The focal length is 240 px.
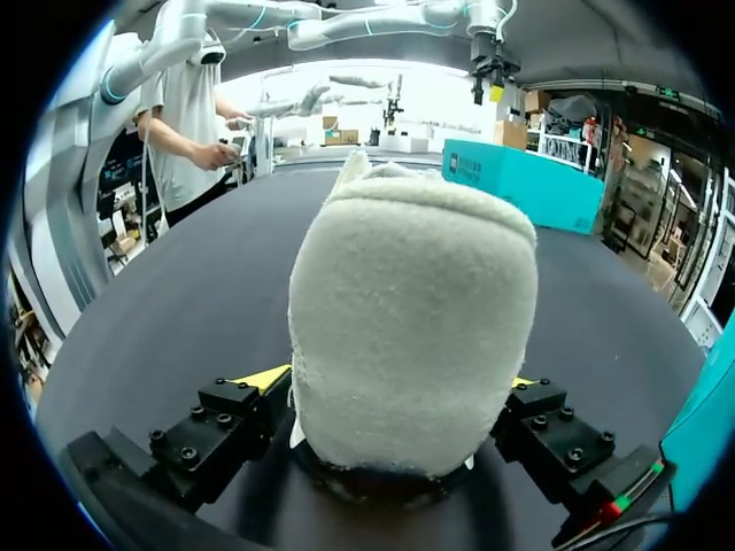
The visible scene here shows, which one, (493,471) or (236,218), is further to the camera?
(236,218)

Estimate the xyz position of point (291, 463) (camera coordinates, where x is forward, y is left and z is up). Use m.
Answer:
(0.087, 0.045, -0.088)

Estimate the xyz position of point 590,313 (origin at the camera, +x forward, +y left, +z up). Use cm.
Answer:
(18.8, -22.4, -3.4)

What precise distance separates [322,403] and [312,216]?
356mm

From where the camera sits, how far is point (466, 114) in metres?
3.26

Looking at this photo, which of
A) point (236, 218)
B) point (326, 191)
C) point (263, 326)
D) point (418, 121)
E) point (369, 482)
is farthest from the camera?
point (418, 121)

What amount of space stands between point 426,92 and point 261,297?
435.9 centimetres

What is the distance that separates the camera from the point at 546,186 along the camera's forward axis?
0.35 m

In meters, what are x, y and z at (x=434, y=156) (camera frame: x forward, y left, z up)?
(1.628, -0.387, 0.957)

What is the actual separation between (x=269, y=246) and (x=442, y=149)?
2.38 metres

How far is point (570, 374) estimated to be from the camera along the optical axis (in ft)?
0.43

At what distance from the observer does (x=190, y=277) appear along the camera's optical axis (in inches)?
8.50

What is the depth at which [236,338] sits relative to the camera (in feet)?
0.50

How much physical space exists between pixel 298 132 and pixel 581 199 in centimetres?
438.5

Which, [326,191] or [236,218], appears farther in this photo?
[326,191]

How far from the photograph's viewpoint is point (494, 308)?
0.05 metres

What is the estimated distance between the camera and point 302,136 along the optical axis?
137.86 inches

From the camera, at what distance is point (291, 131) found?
134.38 inches

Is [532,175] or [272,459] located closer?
[272,459]

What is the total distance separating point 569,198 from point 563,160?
3372 mm

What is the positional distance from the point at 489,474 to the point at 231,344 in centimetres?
18.5

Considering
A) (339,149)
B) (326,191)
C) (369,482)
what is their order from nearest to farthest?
(369,482)
(326,191)
(339,149)

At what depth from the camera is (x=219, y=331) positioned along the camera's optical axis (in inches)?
6.17
